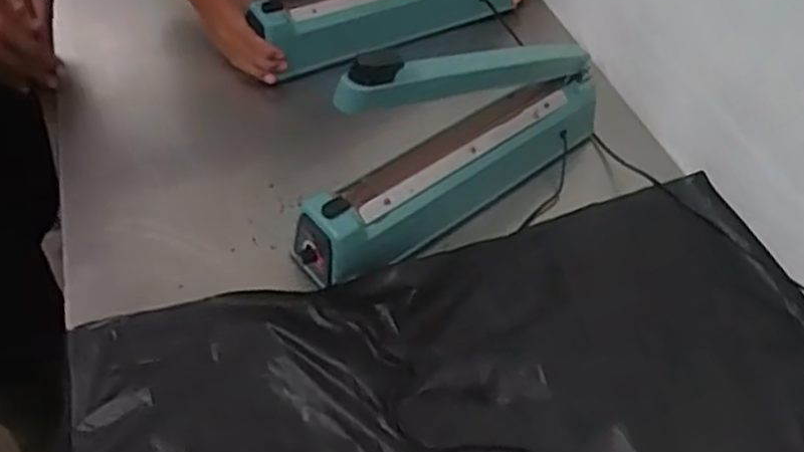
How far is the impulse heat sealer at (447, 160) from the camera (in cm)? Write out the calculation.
Edges: (299, 208), (596, 96)
Physical span: about 32.3 cm
Span in the image = sqrt((596 - 299)^2 + (208 - 96)^2) = 317 px
Focal length: about 760 px
Depth = focal length * physical span / span in the image = 760 * 32.3 / 317 = 77.4 cm
